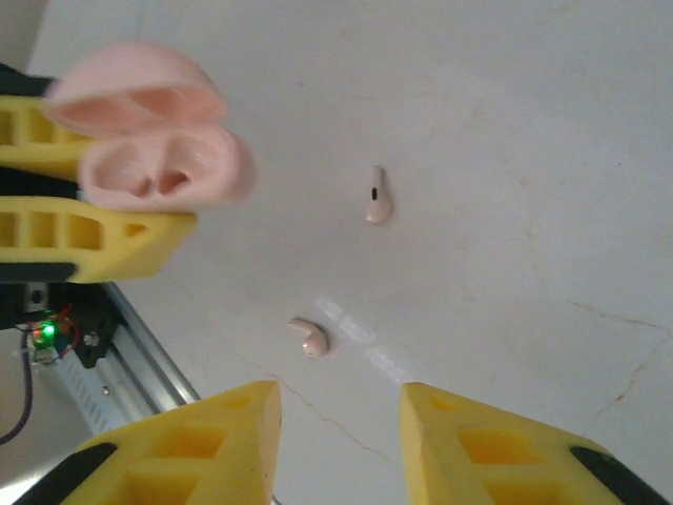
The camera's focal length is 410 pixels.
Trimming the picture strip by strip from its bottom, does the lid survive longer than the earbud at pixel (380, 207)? yes
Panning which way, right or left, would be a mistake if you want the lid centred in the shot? right
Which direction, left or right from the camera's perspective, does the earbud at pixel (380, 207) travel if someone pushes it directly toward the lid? left
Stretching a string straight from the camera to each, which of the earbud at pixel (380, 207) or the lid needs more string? the earbud
